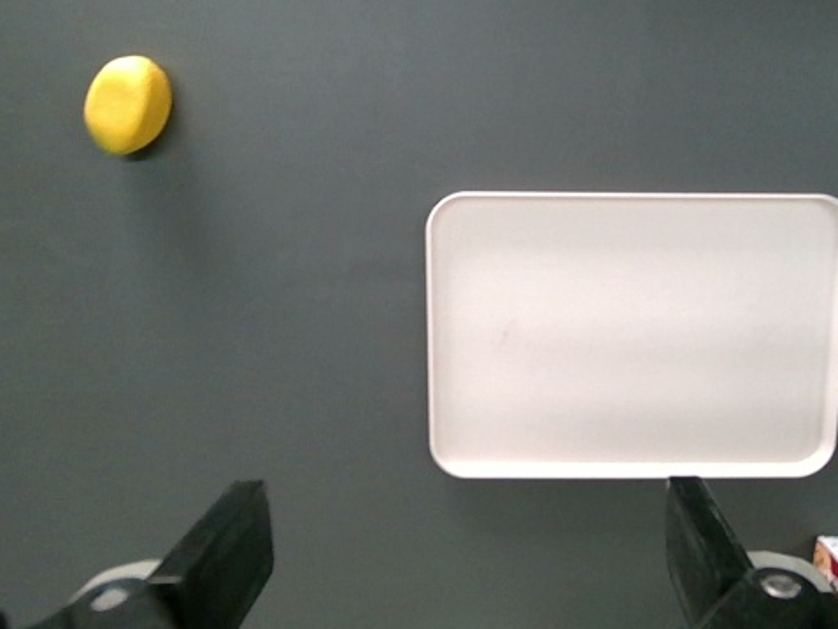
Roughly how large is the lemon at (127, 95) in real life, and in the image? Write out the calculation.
True size: about 8.0 cm
Edges: (127, 56), (127, 155)
Size in pixels = 155 - 56 = 99 px
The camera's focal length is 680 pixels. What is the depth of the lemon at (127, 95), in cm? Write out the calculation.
Distance = focal length * true size / size in pixels = 680 * 8.0 / 99 = 54.9 cm
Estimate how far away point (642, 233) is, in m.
0.60
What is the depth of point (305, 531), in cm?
64.3
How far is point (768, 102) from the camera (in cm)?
58.9
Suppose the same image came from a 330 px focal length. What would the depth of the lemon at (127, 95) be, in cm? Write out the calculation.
Distance = focal length * true size / size in pixels = 330 * 8.0 / 99 = 26.7 cm
